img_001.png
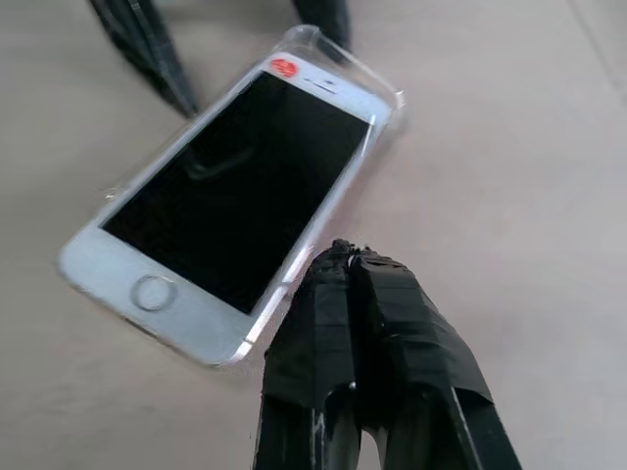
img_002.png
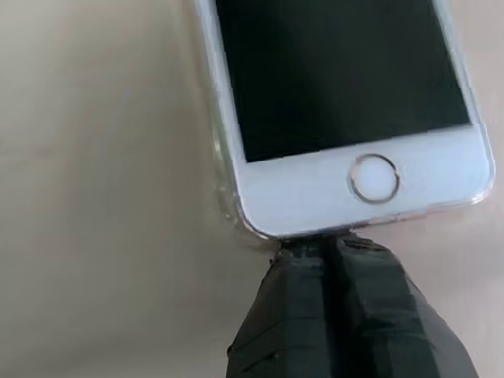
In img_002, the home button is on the right.
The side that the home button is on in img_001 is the left.
